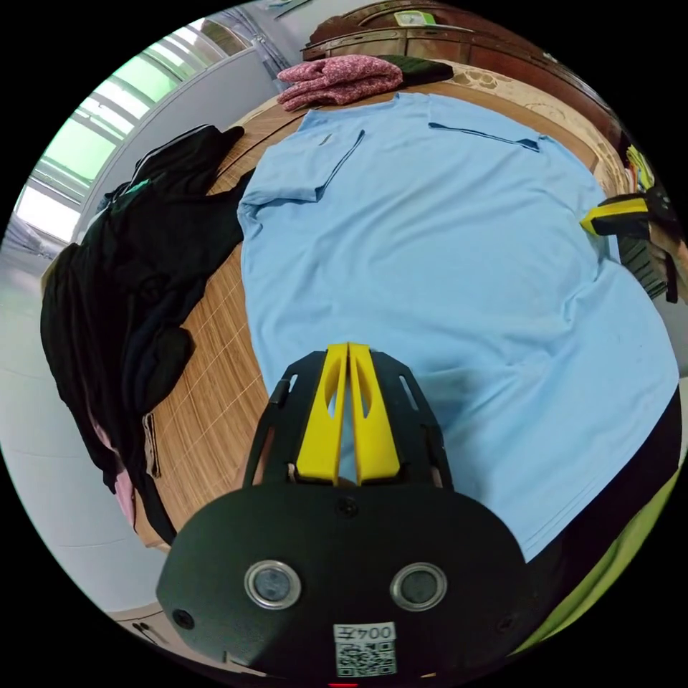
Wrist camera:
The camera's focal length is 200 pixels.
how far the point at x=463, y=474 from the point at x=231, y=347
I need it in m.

0.292 m

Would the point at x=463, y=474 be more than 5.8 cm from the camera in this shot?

Yes

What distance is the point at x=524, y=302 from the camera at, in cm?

13.8 cm

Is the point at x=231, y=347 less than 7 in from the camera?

No

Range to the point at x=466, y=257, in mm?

161 mm

